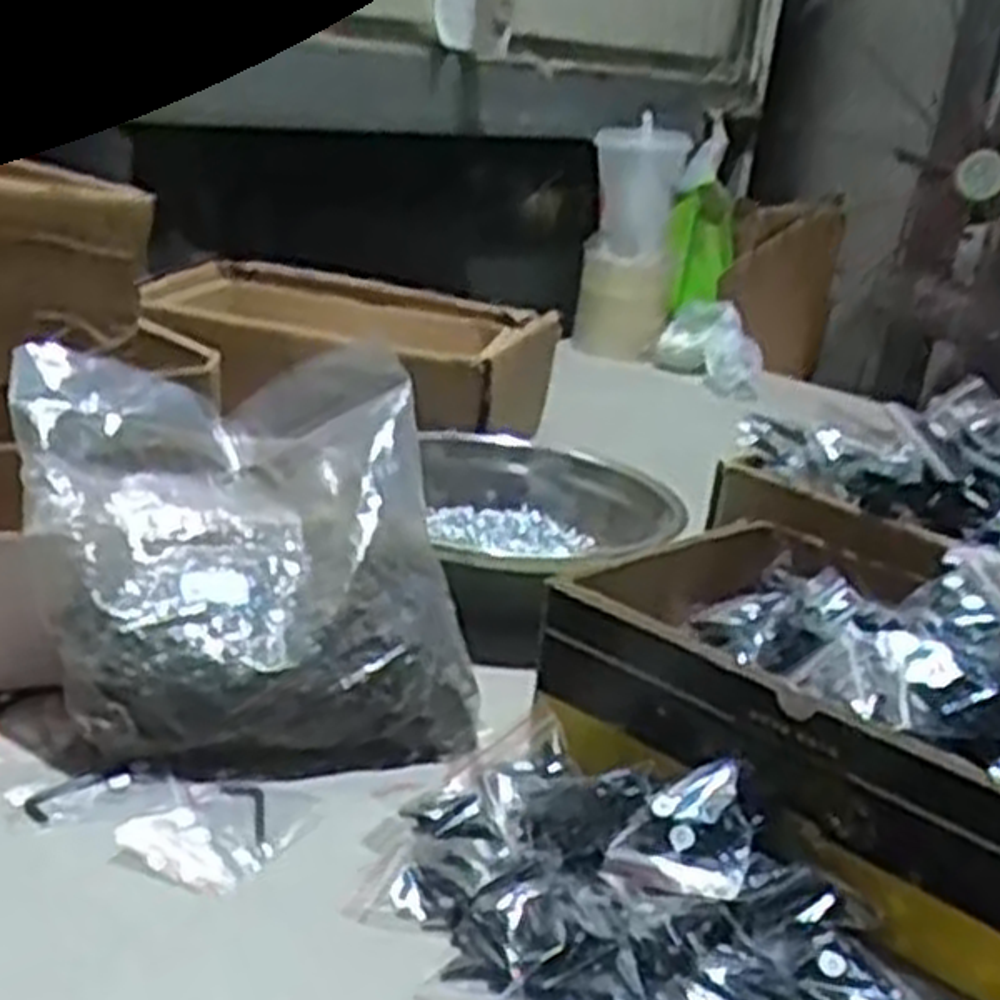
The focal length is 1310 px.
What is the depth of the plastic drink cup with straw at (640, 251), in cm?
162.7
